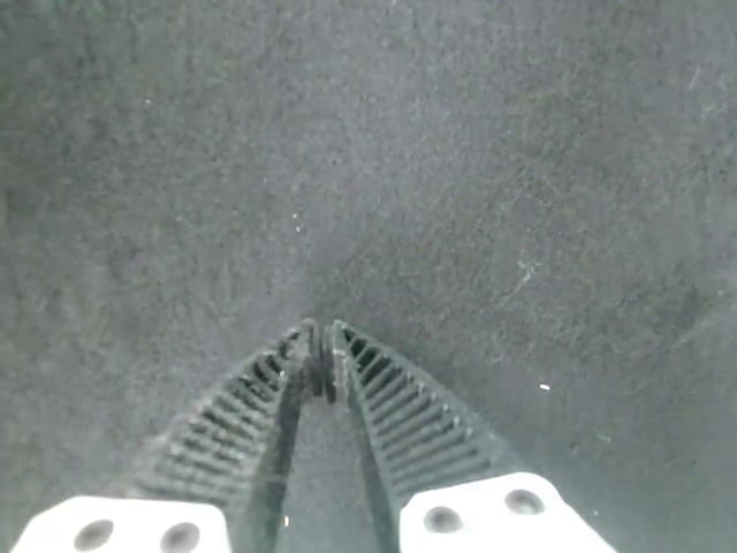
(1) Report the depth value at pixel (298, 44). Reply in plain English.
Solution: The camera is 12.0 centimetres from pixel (298, 44).
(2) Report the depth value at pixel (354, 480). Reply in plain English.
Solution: The camera is 13.3 centimetres from pixel (354, 480).
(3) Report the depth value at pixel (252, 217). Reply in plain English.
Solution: The camera is 12.3 centimetres from pixel (252, 217).
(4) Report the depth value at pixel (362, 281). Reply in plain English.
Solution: The camera is 12.8 centimetres from pixel (362, 281).
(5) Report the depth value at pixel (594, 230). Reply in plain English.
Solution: The camera is 13.3 centimetres from pixel (594, 230).
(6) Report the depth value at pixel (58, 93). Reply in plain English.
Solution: The camera is 11.6 centimetres from pixel (58, 93).
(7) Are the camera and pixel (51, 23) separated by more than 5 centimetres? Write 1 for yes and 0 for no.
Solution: 1
